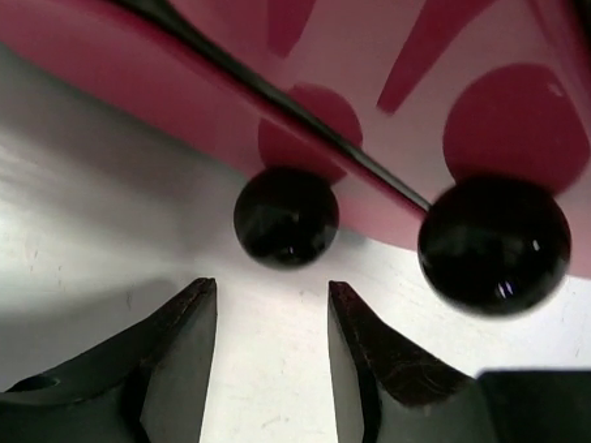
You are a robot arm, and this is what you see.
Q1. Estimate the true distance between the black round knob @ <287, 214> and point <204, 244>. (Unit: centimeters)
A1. 4.8 cm

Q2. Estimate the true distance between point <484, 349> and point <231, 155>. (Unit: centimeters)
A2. 30.0 cm

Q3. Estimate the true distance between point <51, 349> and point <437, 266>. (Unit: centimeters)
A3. 10.2 cm

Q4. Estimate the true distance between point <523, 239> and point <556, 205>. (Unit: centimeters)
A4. 1.1 cm

